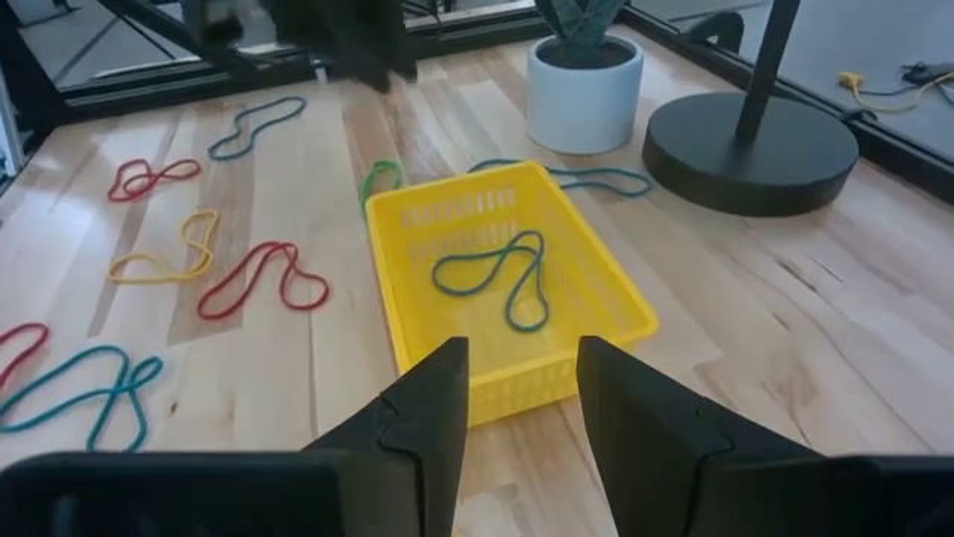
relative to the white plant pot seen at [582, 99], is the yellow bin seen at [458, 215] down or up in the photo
down
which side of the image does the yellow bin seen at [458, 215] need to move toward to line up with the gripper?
right
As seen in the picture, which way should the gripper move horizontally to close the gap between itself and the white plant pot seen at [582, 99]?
right
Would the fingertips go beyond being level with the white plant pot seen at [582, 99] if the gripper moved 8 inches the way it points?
no
